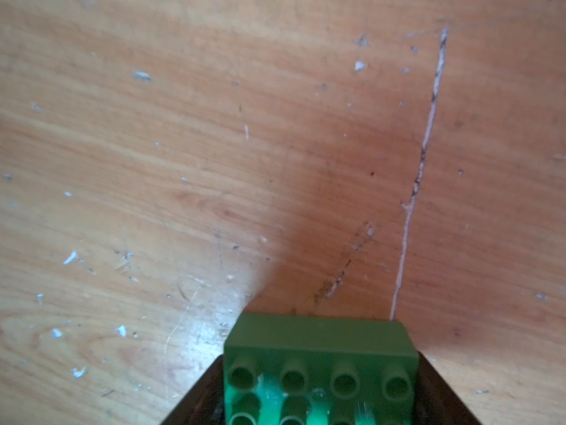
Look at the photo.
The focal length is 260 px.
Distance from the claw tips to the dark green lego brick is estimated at 1.7 cm.
